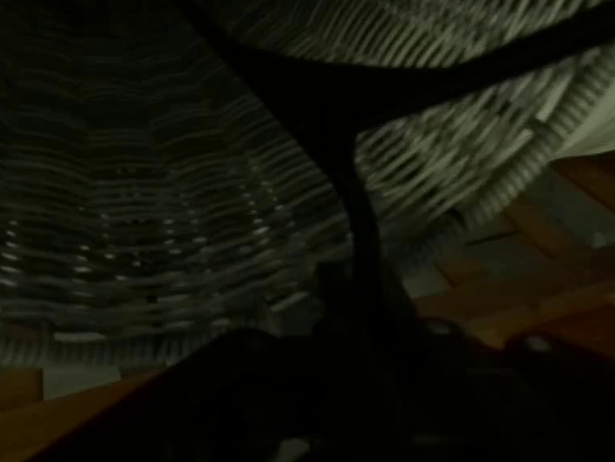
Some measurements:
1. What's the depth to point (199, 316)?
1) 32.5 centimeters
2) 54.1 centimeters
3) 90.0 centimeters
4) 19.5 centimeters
4) 19.5 centimeters
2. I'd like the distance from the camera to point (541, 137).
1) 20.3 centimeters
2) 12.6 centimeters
1) 20.3 centimeters
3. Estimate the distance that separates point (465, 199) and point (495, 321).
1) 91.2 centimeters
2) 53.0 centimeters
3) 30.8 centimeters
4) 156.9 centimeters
3) 30.8 centimeters
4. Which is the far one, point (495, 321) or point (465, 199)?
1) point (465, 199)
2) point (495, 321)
2) point (495, 321)
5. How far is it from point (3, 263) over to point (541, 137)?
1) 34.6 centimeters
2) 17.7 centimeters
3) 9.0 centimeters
2) 17.7 centimeters
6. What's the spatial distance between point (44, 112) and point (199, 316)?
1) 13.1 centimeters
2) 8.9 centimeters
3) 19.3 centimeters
1) 13.1 centimeters
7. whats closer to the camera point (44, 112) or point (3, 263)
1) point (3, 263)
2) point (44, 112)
1) point (3, 263)
